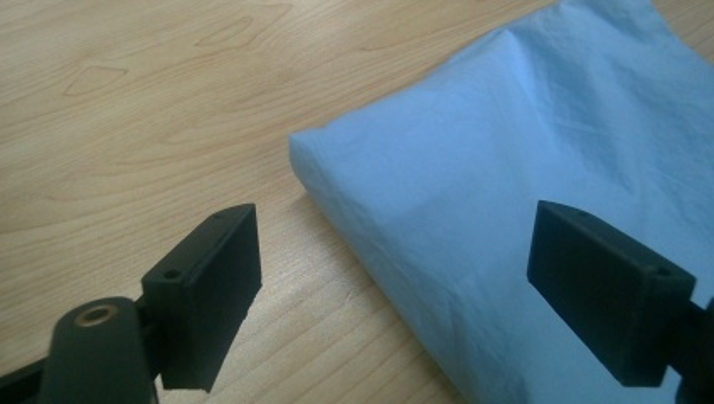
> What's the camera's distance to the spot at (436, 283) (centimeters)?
Roughly 12 centimeters.
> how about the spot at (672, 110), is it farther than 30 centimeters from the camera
No.
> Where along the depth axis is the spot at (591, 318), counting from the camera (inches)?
Estimated at 3 inches.
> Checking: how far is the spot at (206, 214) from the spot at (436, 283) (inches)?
roughly 4 inches
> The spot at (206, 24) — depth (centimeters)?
The camera is 21 centimeters from the spot at (206, 24).
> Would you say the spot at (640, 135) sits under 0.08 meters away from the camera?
No.
